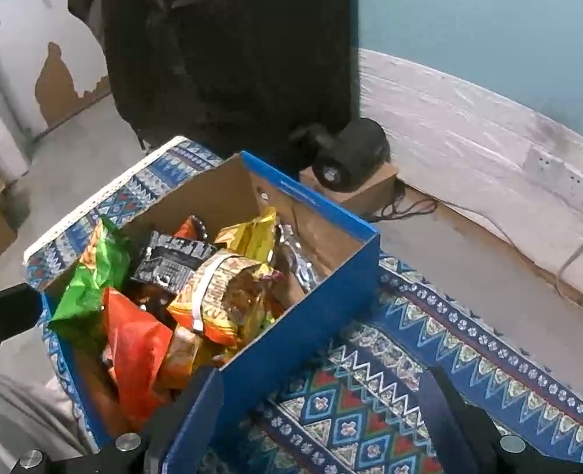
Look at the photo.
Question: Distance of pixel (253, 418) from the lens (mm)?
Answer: The camera is 317 mm from pixel (253, 418).

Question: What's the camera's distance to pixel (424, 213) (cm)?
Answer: It's 99.6 cm away.

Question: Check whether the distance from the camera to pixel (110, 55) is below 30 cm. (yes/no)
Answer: no

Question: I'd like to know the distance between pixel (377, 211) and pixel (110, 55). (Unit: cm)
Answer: Approximately 83.1 cm.

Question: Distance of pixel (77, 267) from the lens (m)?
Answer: About 0.341 m.

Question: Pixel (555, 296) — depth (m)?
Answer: Close to 0.746 m.

